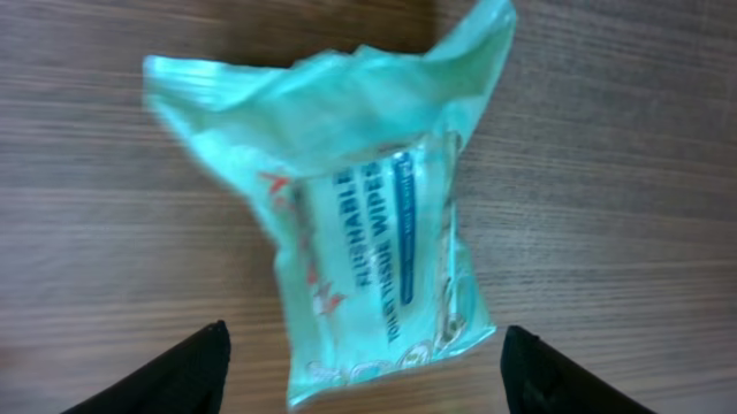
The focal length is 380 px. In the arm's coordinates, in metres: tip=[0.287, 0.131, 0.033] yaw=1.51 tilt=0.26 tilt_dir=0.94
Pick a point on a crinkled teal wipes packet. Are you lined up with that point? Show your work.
Crinkled teal wipes packet: pixel (331, 136)
Where the gripper would land: (356, 312)
Offset right in the picture ≈ -0.004 m
Offset up in the picture ≈ 0.050 m
Picture right, in the arm's axes = (cos(yaw), sin(yaw)) = (cos(1.51), sin(1.51)) = (0.061, 0.998)
Picture up, in the arm's axes = (-sin(yaw), cos(yaw)) = (-0.998, 0.061)
Move = offset right * picture right + offset up * picture up = -0.004 * (0.061, 0.998) + 0.050 * (-0.998, 0.061) = (-0.050, -0.001) m
New position = tip + move = (0.287, 0.131) + (-0.050, -0.001) = (0.237, 0.130) m
Length of the move = sqrt((-0.050)^2 + (-0.001)^2) = 0.050 m
Lined up (within 0.02 m)? 0.050 >= 0.02, so no
